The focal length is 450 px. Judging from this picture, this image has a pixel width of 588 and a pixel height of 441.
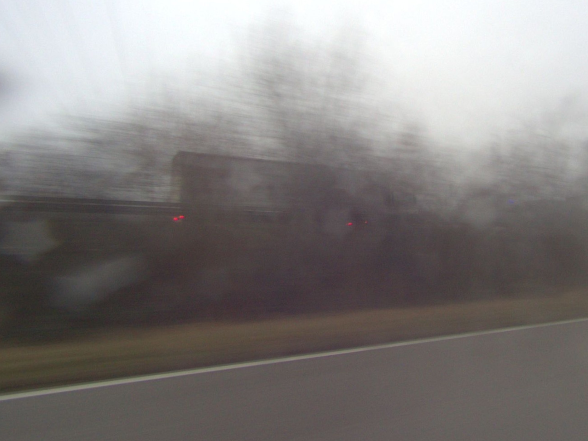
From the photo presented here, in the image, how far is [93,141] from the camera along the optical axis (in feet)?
34.9

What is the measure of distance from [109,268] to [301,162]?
5335 mm

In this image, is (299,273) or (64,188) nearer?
(64,188)

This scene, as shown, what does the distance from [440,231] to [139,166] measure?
28.5ft

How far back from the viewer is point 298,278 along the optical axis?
34.2 feet

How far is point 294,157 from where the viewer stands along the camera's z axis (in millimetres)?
11173

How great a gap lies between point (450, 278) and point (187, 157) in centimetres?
833

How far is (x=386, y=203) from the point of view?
43.6 feet

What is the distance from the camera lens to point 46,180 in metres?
9.76

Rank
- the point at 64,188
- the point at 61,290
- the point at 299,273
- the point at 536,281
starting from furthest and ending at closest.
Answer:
the point at 536,281 → the point at 299,273 → the point at 64,188 → the point at 61,290

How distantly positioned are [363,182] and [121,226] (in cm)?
578

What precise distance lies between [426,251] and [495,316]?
7.42m

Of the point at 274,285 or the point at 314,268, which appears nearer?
the point at 274,285

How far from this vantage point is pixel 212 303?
9756 millimetres

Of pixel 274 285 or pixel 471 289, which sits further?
pixel 471 289

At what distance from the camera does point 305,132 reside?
11246 millimetres

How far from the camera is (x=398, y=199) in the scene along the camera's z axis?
50.3 ft

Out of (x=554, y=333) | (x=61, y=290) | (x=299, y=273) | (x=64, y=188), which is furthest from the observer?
(x=299, y=273)

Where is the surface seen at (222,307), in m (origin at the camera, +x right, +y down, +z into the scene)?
(-1.51, 1.79, 9.77)

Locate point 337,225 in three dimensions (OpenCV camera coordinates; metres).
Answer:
(1.12, 0.13, 11.18)

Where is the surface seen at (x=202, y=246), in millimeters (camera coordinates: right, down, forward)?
(-1926, 549, 9836)

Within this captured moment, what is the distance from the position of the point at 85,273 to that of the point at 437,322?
632cm

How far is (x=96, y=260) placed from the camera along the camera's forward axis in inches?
354
